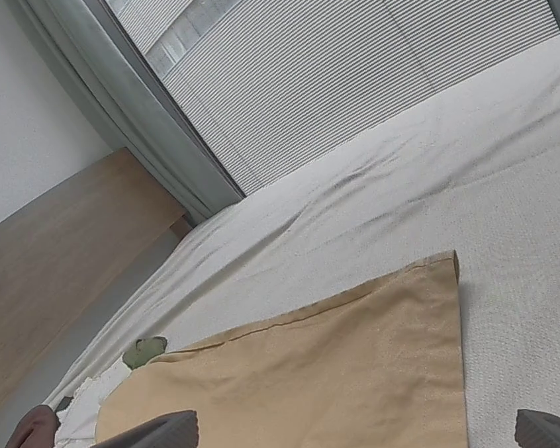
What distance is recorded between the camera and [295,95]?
1.20 m

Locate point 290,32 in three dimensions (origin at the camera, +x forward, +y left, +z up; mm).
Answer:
(1096, -14, 650)

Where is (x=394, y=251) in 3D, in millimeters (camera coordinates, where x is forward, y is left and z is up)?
(326, -113, -27)

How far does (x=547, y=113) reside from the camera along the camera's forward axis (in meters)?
0.34

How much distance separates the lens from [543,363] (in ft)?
0.44

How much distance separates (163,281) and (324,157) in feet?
1.97

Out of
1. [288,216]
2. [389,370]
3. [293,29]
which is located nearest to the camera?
[389,370]

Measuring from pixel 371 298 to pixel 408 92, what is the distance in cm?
99.6

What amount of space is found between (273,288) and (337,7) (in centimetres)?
97.3

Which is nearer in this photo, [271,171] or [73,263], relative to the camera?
[73,263]

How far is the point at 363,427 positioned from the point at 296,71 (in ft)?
3.88

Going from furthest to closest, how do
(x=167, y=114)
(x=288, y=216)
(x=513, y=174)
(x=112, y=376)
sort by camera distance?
(x=167, y=114), (x=288, y=216), (x=112, y=376), (x=513, y=174)

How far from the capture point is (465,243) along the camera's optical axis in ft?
0.85

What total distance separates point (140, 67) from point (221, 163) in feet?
1.72

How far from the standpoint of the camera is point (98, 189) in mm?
1278

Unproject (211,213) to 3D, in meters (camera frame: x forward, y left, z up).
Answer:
(1.467, 0.290, 0.045)

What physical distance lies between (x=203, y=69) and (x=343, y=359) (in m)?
1.31

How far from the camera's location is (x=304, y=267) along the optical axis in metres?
0.44

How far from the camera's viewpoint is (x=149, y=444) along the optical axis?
72 millimetres

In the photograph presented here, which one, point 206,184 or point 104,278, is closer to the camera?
point 104,278

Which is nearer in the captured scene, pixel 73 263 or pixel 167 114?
pixel 73 263

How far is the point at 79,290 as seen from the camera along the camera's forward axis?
1075mm

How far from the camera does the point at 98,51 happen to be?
1213mm
